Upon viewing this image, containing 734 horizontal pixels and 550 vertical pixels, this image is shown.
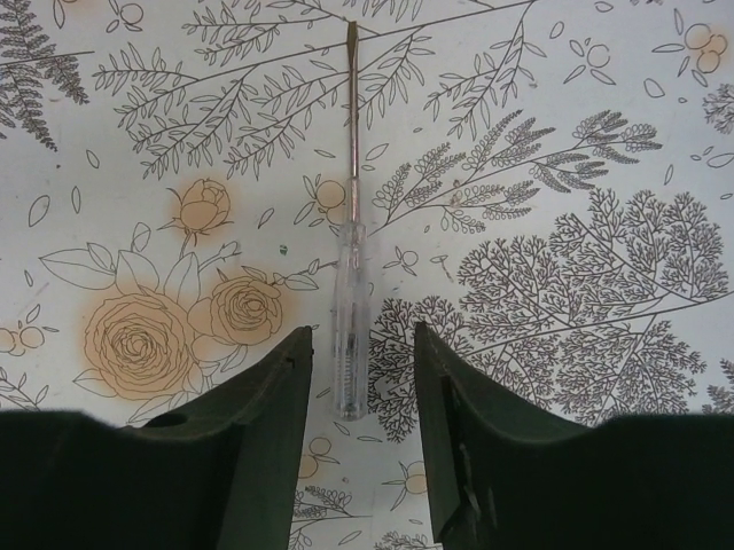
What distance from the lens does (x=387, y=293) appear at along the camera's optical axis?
0.168 metres

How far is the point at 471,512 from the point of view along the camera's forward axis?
0.068m

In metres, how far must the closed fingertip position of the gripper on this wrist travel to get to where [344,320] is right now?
0.021

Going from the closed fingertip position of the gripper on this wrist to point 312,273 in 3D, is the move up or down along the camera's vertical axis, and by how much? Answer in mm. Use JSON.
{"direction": "up", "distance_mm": 22}

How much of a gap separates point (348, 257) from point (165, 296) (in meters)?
0.067

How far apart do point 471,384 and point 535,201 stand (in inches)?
3.73

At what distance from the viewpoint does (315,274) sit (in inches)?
6.46

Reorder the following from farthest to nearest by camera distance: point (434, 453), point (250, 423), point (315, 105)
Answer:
point (315, 105), point (434, 453), point (250, 423)

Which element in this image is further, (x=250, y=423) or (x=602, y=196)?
(x=602, y=196)

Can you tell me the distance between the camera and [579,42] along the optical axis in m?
0.156

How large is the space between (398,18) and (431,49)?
15mm

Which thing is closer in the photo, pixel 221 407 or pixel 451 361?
pixel 221 407

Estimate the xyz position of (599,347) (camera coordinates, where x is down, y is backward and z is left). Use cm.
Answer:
(2.7, -17.8, -9.2)

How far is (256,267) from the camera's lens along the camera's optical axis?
16.2cm

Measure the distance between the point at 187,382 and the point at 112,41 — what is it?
0.391 ft

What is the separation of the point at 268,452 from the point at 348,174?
4.07 inches

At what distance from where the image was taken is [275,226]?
160 mm

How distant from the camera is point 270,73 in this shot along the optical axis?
150 mm

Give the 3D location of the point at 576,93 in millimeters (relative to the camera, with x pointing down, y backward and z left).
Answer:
(-66, -159, -74)

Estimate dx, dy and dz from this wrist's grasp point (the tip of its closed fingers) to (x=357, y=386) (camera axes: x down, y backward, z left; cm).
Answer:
(2.2, -2.4, 0.3)

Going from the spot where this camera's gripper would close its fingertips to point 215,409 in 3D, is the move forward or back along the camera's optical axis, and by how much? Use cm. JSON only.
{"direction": "back", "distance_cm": 6.9}

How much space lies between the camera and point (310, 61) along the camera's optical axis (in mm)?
150

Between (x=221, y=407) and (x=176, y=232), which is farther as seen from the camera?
(x=176, y=232)

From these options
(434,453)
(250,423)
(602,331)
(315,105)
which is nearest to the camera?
(250,423)

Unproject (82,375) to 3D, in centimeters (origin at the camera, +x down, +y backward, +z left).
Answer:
(3.5, -16.5, 10.5)

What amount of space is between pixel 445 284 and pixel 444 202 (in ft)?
0.100

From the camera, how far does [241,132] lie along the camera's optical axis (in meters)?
0.153
